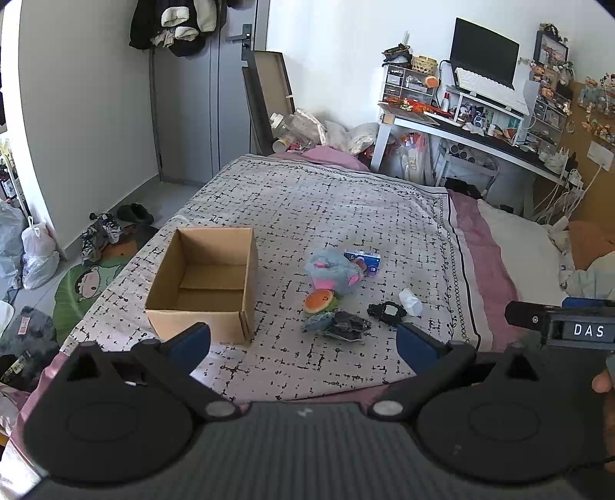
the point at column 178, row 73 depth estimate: 132 cm
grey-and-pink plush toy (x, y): column 332, row 271
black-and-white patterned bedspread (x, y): column 326, row 200
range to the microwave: no microwave visible
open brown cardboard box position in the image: column 203, row 285
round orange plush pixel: column 320, row 301
